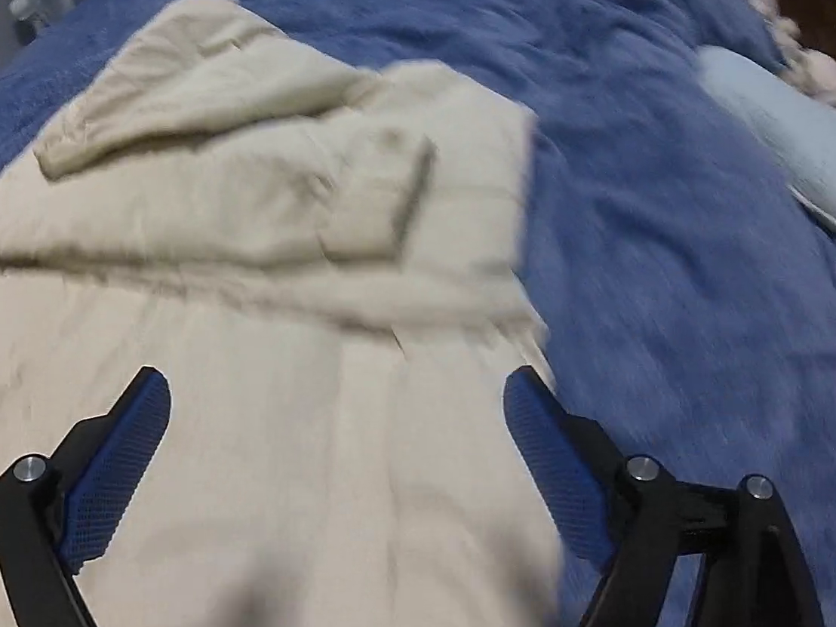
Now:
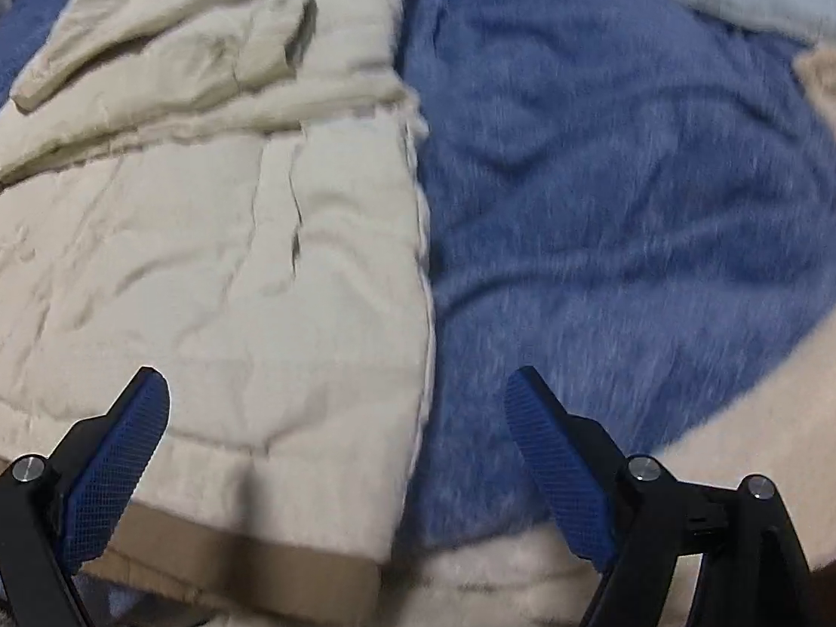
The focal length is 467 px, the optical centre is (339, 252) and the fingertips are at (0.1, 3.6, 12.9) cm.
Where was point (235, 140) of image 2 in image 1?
[308, 332]
